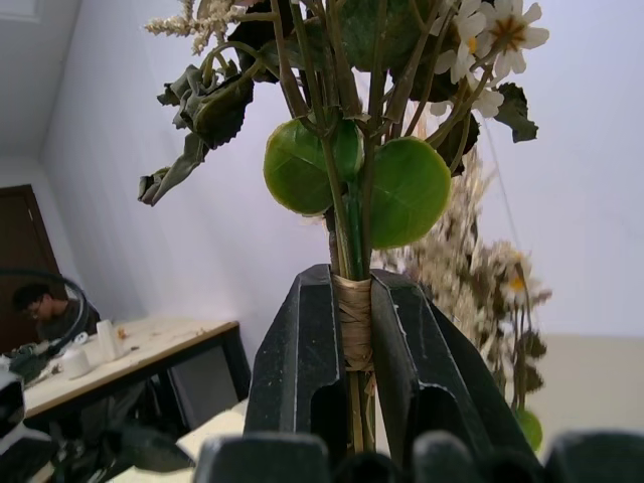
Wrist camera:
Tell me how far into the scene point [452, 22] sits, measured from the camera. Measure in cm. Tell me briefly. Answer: It's about 10.0cm away.
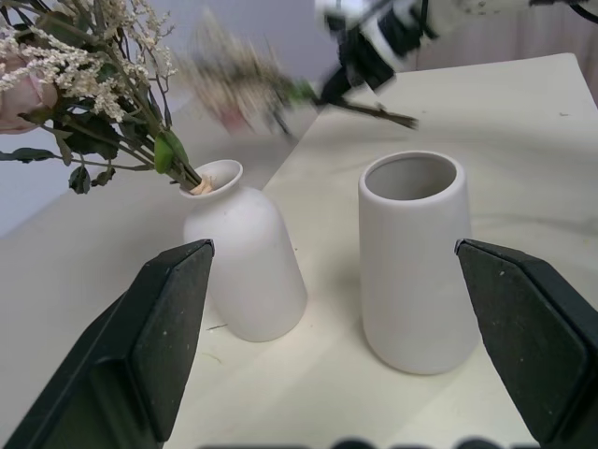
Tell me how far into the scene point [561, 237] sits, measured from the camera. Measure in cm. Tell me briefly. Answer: It's about 32.1cm away.
